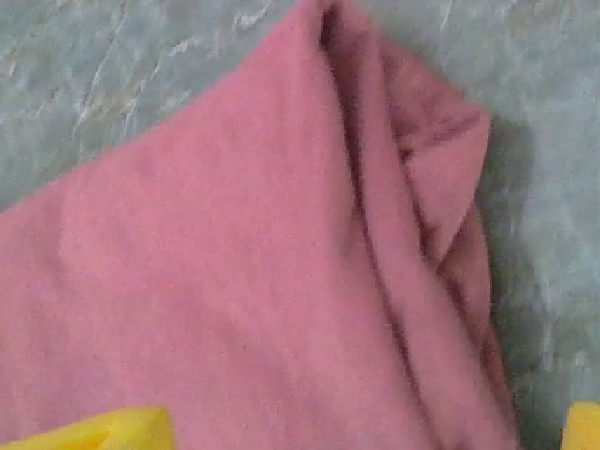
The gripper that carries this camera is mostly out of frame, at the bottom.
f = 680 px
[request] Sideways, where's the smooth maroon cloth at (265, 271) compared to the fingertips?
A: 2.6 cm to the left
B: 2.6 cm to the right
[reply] A
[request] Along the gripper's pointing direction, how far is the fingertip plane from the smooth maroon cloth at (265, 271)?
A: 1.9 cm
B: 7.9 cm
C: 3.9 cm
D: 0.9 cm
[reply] B
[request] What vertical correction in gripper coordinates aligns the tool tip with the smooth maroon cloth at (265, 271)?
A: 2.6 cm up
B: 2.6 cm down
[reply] B
